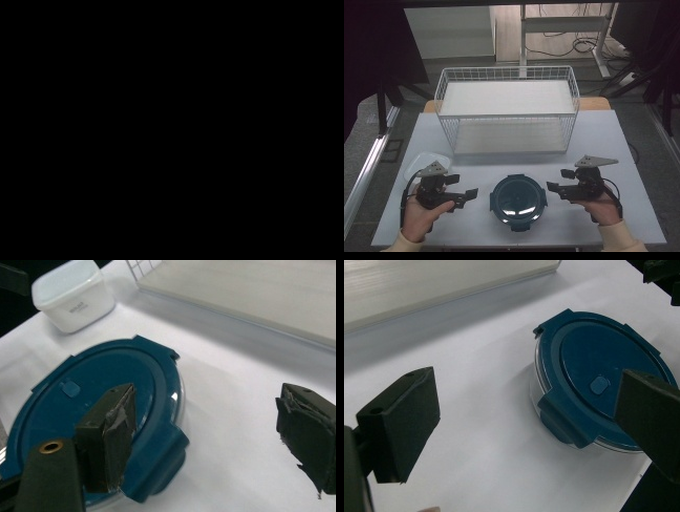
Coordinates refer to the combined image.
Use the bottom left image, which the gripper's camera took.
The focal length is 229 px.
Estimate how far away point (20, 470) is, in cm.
16.1
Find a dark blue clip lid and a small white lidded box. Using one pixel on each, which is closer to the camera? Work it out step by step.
Dark blue clip lid: pixel (51, 411), depth ~ 18.6 cm
Small white lidded box: pixel (75, 292), depth ~ 33.5 cm
Depths: 18.6 < 33.5
Closer: dark blue clip lid
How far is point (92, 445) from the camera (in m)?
0.070
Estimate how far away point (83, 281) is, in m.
0.337
